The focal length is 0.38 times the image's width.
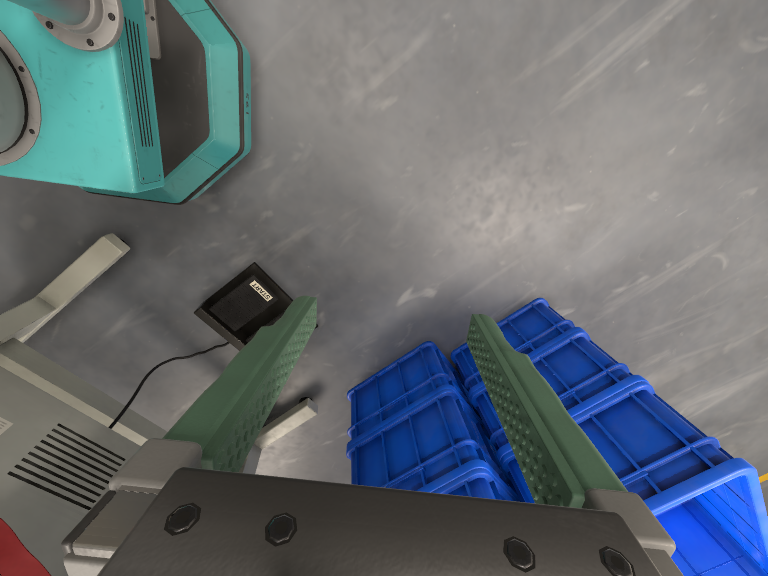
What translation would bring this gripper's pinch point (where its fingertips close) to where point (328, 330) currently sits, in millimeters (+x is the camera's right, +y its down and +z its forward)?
(-188, 123, 868)

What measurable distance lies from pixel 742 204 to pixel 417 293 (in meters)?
1.075

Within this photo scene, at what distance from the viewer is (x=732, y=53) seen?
81.4 centimetres

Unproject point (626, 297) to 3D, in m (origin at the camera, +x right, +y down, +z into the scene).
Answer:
(0.857, 0.034, 1.108)

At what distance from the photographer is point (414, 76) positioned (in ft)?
2.495

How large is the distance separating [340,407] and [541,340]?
29.20 inches

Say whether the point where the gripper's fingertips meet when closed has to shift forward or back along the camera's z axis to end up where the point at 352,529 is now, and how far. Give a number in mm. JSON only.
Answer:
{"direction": "back", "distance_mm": 118}

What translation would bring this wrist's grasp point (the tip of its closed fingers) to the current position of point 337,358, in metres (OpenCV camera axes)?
(-0.166, 0.227, 0.920)

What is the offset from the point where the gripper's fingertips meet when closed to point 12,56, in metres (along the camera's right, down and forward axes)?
(-0.419, -0.275, 0.183)

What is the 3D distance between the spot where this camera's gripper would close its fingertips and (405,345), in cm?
94.8

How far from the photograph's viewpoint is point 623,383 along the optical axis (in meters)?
0.708

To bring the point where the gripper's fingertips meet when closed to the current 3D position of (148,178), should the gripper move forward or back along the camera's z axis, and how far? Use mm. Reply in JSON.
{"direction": "forward", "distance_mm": 277}

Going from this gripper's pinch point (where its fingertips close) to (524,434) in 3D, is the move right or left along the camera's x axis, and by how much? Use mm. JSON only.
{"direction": "right", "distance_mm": 38}

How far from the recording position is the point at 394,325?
1.055 m

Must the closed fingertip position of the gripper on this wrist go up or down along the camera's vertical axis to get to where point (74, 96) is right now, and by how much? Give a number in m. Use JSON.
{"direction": "up", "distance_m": 0.244}

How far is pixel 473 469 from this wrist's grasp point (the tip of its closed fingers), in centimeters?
65.1

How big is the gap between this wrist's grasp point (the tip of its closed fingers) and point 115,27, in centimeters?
46.3

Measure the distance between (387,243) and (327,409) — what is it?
678 millimetres

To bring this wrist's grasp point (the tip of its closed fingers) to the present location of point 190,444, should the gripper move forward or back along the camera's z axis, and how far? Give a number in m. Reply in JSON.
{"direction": "back", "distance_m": 0.098}

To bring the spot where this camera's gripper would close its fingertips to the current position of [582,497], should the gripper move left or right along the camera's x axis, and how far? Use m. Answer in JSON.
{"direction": "right", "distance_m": 0.040}
